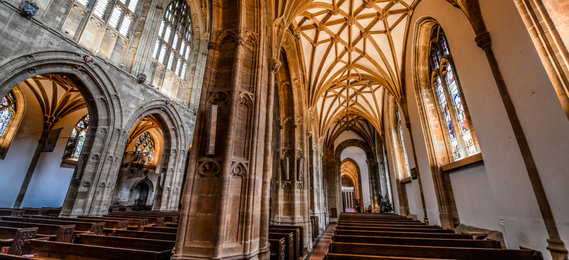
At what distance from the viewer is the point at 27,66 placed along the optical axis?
22.3 ft

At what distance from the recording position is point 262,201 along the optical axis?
396 centimetres

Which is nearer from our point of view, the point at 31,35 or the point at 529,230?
the point at 529,230

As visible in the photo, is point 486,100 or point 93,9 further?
point 93,9

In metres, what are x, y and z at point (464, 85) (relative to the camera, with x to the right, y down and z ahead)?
(4.82, -1.20, 5.82)

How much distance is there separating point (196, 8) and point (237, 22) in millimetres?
11284

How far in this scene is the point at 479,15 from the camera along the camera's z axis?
16.1 feet

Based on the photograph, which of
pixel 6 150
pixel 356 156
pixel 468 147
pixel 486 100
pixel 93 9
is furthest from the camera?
pixel 356 156

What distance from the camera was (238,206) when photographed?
144 inches

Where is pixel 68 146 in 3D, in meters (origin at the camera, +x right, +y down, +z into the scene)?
(-12.26, 0.93, 12.33)

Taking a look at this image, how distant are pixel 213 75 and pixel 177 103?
991 cm

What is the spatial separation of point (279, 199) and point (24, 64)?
30.7 ft

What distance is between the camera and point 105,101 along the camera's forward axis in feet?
30.0

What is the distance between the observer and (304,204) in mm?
8797

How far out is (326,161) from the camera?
2384cm

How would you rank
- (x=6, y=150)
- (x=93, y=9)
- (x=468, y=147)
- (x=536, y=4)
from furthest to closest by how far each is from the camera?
1. (x=6, y=150)
2. (x=93, y=9)
3. (x=468, y=147)
4. (x=536, y=4)

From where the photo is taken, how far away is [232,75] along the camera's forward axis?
4.34 meters

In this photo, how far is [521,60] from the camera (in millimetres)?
3869

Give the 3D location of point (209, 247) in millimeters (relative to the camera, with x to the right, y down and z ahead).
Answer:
(-1142, 1784, 3309)

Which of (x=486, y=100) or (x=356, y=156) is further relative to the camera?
(x=356, y=156)

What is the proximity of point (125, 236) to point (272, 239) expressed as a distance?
3.30 meters

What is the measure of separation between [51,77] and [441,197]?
726 inches

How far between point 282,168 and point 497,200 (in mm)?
6427
